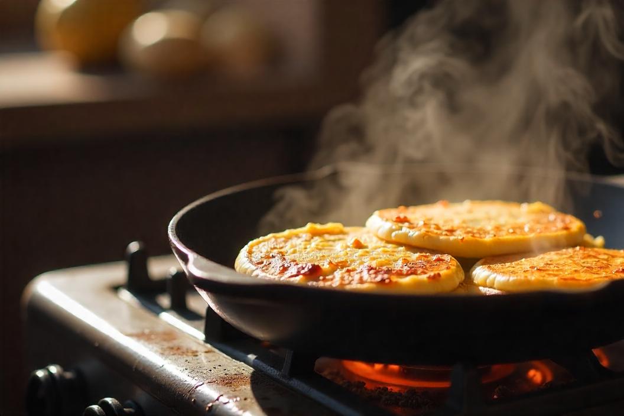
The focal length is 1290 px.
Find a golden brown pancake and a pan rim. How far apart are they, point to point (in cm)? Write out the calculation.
Golden brown pancake: at (348, 261), depth ~ 62.2 cm
Pan rim: at (263, 287), depth ~ 52.8 cm
Difference across the image ~ 3.1 cm
Depth difference = 62.2 - 52.8 = 9.4 cm
Total distance = sqrt(difference across the image**2 + depth difference**2) = sqrt(3.1**2 + 9.4**2) = 9.9 cm
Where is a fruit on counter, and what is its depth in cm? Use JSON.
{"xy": [164, 44], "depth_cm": 127.0}
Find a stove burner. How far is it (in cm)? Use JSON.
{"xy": [430, 374], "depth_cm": 62.8}
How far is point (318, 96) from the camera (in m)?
1.32
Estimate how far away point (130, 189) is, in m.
1.21
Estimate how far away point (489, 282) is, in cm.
60.4
